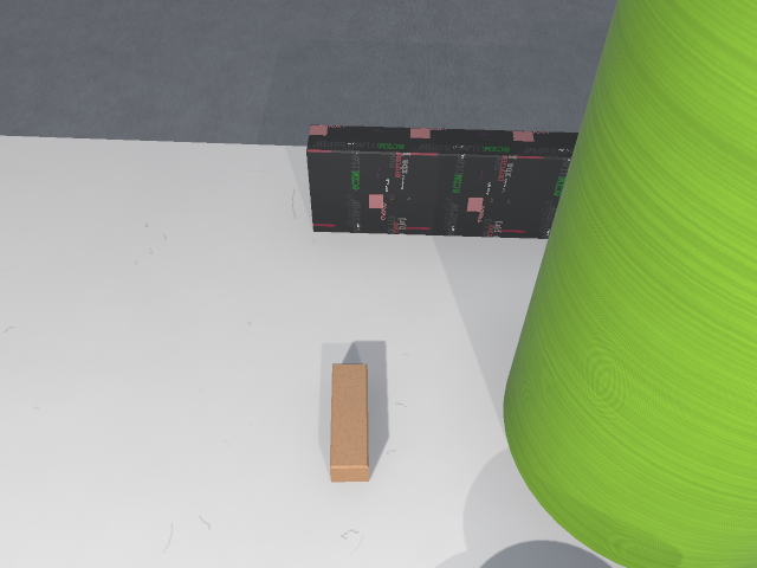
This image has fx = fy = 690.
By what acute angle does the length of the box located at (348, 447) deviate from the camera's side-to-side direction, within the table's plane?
89 degrees

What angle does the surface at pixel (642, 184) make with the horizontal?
90 degrees

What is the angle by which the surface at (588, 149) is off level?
90 degrees

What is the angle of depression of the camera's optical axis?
50 degrees

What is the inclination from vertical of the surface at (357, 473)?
1 degree

